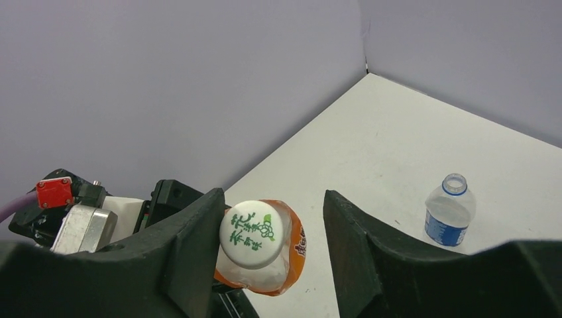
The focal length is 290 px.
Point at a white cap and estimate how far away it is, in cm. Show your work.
Pixel: (250, 234)
Opposite edges: (251, 201), (251, 269)
Size in the image = 269 - 201 = 68 px
True size ≈ 3.0 cm
Distance = focal length × true size / size in the image = 290 × 3.0 / 68 = 12.8 cm
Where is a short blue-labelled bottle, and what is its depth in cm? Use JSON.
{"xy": [451, 200], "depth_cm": 40.8}
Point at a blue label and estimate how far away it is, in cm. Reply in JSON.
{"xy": [447, 234], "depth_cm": 46.5}
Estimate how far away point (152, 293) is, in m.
0.064
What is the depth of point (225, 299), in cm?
60.8
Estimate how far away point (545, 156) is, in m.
0.597
